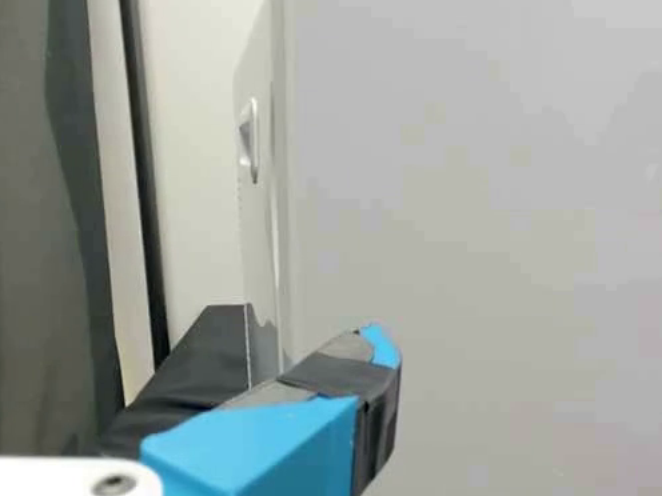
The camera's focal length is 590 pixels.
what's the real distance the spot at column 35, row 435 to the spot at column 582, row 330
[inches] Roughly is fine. 36 inches
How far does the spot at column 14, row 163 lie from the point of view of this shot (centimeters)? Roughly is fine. 88 centimeters
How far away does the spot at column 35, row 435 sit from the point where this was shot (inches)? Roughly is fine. 36 inches
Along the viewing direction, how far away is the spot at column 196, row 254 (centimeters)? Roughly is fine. 122 centimeters
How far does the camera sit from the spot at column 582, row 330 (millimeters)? 271 millimeters
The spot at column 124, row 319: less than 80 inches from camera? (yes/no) yes
